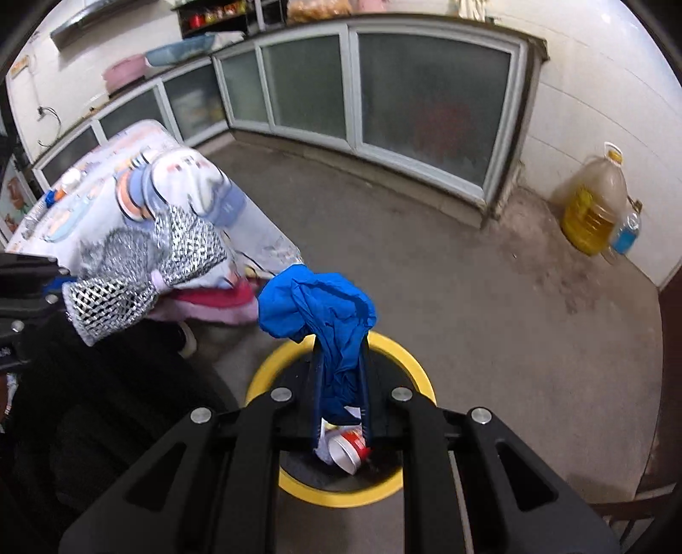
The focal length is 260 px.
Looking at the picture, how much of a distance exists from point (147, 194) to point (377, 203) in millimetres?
858

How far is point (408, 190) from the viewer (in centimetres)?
100.7

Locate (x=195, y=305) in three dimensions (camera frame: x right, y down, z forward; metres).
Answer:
(-0.296, 0.058, 0.474)

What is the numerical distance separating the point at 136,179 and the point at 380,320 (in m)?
0.65

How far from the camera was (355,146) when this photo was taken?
101.0 centimetres

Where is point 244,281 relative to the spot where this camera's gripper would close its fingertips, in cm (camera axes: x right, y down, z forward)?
(-18.5, -2.9, 34.5)

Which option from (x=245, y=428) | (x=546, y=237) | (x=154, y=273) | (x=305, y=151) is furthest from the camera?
(x=305, y=151)

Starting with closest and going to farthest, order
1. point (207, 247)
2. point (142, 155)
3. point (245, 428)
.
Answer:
1. point (245, 428)
2. point (207, 247)
3. point (142, 155)

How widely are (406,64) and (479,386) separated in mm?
991

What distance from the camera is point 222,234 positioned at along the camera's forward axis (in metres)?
0.40

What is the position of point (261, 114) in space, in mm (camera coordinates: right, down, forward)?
(-467, -954, 1277)

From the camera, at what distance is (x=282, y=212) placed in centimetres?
102.5

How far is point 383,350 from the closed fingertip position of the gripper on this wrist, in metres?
0.27

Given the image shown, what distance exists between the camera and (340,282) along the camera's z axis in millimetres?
124

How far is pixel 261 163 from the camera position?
133.0cm

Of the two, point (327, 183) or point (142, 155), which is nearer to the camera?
point (142, 155)

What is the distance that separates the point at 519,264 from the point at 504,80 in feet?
2.04

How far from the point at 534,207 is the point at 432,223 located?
61.0cm

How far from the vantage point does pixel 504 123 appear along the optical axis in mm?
552

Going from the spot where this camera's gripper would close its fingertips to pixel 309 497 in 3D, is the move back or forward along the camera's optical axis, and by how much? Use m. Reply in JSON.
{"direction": "forward", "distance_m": 0.117}

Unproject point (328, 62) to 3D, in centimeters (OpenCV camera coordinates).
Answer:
(-4.9, -83.8, 77.1)

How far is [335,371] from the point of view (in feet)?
0.36

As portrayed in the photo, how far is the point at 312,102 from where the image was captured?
3.227 feet

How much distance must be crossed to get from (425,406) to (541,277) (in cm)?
96.4

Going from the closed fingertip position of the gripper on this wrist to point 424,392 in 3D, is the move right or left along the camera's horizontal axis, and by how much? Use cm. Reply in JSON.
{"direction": "right", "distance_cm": 11.6}

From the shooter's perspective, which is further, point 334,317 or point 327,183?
point 327,183
